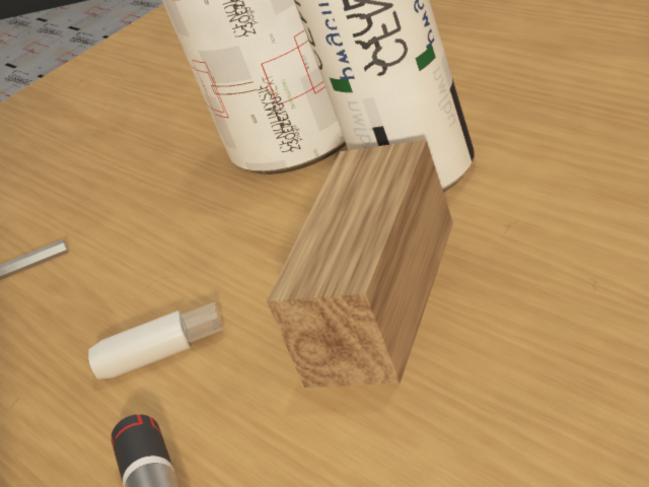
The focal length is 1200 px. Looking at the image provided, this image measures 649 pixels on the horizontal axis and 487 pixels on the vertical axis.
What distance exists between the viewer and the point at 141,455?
0.414 meters

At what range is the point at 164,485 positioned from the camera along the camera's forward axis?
0.400 meters

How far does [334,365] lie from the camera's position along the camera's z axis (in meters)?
0.434

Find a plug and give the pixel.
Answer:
(152, 341)

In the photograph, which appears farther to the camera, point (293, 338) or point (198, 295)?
point (198, 295)

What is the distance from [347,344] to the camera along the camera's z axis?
0.425 m

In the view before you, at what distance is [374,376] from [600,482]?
98 mm

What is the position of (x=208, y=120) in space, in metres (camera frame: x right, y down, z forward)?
(-0.065, -0.069, 0.667)

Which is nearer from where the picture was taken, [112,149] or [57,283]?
[57,283]

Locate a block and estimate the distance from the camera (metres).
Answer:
(363, 267), 0.421 metres

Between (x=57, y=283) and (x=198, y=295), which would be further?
(x=57, y=283)

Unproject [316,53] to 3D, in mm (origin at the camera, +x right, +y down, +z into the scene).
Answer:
(-3, -79, 498)

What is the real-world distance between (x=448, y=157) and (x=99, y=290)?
0.172m

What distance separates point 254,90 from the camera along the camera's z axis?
55.8 cm

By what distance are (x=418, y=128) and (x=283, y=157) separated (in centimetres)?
9.6

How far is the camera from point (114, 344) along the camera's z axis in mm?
487

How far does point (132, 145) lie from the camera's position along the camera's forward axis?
67.2cm

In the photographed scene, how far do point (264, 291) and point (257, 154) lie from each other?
9.7 cm

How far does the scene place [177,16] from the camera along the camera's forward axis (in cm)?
55.1
